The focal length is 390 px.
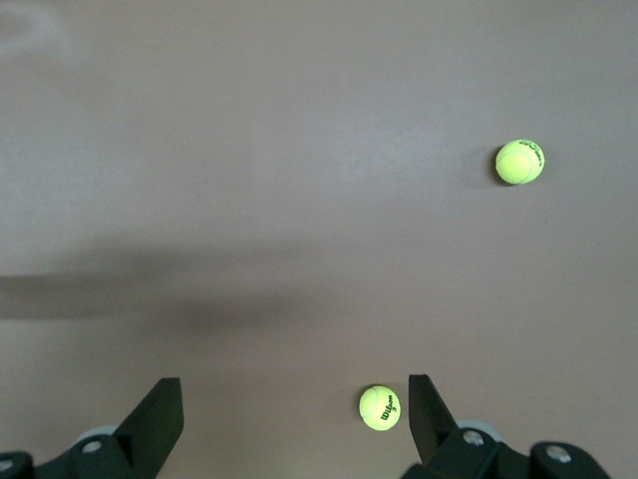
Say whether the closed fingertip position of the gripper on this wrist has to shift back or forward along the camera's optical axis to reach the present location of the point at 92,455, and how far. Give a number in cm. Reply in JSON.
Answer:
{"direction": "back", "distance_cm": 6.4}

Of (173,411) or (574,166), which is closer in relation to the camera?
(173,411)

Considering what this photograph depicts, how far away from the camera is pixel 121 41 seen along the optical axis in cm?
60.6

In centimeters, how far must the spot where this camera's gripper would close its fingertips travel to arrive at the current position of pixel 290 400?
56.9

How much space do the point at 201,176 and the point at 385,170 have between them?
30.1 cm

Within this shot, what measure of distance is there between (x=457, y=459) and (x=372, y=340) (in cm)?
58.5

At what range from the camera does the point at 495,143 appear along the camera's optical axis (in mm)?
620

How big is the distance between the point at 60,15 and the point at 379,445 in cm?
89.4

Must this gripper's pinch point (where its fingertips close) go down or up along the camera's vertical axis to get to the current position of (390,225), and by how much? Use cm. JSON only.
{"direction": "up", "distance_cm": 8.6}

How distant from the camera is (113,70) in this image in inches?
24.10

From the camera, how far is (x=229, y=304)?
66.3 cm

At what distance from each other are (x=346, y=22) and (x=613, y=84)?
1.419 feet

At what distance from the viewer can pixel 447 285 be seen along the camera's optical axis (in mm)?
653

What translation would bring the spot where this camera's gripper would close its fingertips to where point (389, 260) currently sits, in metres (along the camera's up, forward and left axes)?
(0.026, 0.486, -0.125)

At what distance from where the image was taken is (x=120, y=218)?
0.645m

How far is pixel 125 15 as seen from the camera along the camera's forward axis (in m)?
0.601

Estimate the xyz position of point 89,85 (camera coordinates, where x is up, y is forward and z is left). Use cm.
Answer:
(25.1, 61.6, 37.4)

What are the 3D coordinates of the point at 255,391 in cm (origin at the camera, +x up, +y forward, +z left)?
(-26.8, 68.4, 11.7)

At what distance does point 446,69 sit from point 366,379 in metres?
0.533

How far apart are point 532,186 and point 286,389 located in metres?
0.542

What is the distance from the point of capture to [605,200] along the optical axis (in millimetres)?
628

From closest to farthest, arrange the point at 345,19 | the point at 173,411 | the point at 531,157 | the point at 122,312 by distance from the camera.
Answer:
the point at 173,411
the point at 531,157
the point at 345,19
the point at 122,312

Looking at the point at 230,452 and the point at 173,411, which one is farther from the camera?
the point at 230,452

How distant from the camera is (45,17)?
0.603 metres

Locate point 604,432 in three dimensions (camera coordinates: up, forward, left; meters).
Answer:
(-0.342, 0.684, -0.506)

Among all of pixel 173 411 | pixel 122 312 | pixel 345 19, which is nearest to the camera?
pixel 173 411

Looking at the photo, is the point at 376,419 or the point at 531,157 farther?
the point at 376,419
